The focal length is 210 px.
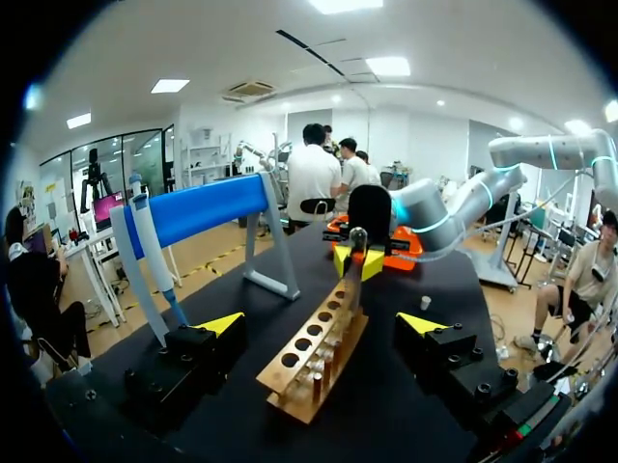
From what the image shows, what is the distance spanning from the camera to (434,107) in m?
3.402

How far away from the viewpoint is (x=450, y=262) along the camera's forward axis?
605mm

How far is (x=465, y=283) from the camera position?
491mm

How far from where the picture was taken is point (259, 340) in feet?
1.092

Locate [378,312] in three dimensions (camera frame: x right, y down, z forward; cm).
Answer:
(12.7, 15.3, 41.3)

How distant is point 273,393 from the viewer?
8.89 inches

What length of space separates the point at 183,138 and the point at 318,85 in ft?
10.120

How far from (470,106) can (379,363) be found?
15.455 feet

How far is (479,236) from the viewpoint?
2.976m

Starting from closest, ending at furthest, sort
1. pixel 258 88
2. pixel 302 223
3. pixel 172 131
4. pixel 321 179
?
pixel 321 179
pixel 302 223
pixel 258 88
pixel 172 131

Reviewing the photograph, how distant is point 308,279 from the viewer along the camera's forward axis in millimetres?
526

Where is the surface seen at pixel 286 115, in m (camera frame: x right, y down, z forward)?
(-1.036, -3.993, 5.538)

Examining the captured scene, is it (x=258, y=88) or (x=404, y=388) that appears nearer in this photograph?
(x=404, y=388)

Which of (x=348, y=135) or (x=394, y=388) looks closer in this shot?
(x=394, y=388)

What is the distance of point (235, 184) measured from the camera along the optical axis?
31.9 cm

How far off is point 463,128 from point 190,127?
641.7 cm

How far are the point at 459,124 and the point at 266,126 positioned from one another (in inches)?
208.95
